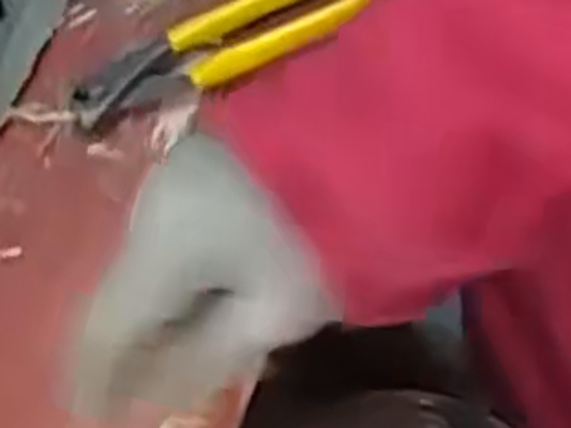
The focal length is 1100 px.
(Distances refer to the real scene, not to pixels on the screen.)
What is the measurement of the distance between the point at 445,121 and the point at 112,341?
0.400 ft

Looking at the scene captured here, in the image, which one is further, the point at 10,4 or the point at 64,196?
the point at 10,4

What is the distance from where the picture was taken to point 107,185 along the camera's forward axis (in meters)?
0.507

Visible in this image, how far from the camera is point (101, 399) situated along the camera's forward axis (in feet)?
1.133

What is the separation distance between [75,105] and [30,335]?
11.4 centimetres

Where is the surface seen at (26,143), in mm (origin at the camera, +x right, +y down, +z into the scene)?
(-123, -33, 522)

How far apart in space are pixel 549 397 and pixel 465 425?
0.205m

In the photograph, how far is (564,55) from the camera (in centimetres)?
31.7

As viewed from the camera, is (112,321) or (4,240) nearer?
(112,321)

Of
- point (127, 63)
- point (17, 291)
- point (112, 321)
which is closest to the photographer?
point (112, 321)

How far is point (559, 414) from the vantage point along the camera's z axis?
60.8 centimetres

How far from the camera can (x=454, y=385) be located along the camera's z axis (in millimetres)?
811

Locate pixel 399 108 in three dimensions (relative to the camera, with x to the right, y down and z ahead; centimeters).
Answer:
(3.4, -3.1, 32.3)

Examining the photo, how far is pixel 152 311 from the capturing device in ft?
1.120

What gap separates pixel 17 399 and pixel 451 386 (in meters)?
0.427

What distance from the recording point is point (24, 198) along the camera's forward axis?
19.90 inches

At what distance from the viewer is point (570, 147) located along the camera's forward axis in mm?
333

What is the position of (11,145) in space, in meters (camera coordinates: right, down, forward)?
(-0.129, -0.033, 0.521)

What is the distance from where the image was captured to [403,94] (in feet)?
1.055

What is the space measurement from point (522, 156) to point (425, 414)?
1.667ft

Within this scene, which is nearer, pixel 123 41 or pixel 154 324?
pixel 154 324

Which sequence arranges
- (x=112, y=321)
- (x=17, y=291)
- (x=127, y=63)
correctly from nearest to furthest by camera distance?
(x=112, y=321) < (x=17, y=291) < (x=127, y=63)

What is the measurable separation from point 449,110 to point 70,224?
0.761 ft
